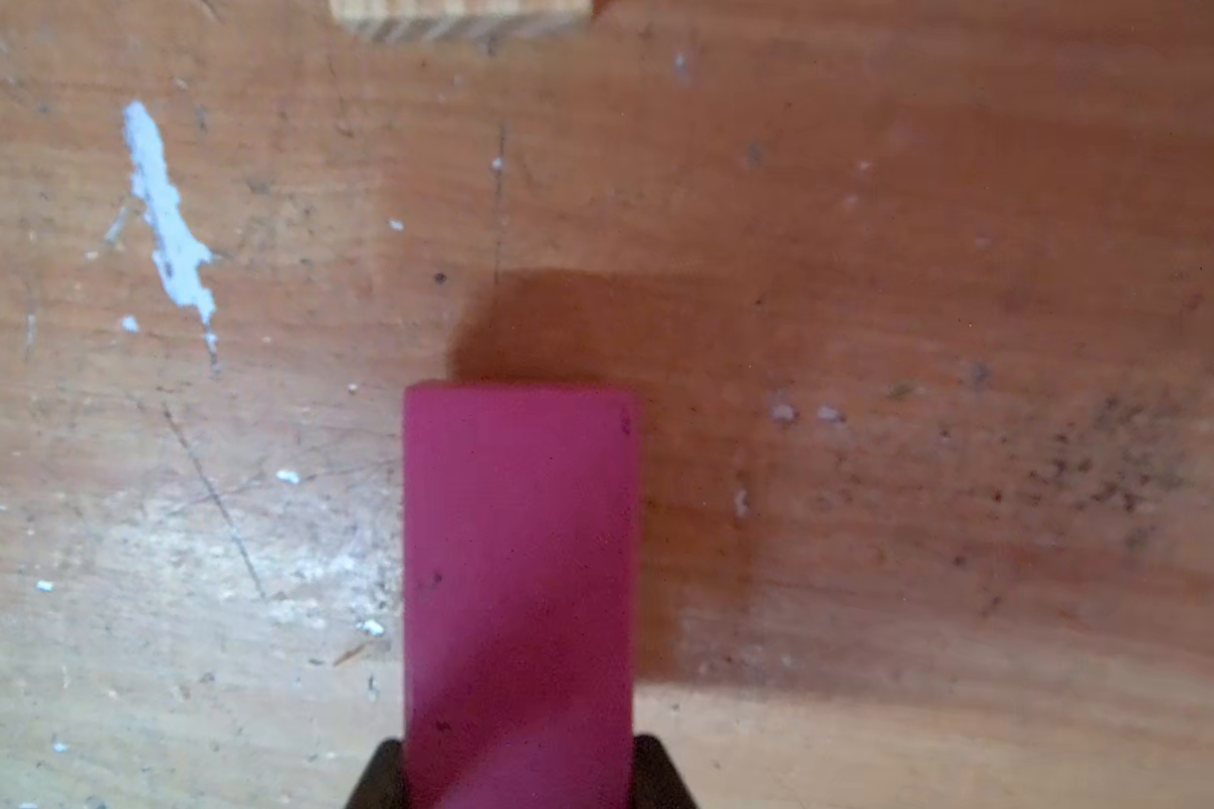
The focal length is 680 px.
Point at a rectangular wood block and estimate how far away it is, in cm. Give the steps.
Pixel: (518, 482)
Endpoints: (405, 640), (630, 640)
Size in the image = 630 − 405 = 225 px
True size ≈ 2.6 cm
Distance from the camera = focal length × true size / size in the image = 680 × 2.6 / 225 = 7.9 cm
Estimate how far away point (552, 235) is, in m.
0.093
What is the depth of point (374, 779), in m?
0.084
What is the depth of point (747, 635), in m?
0.106
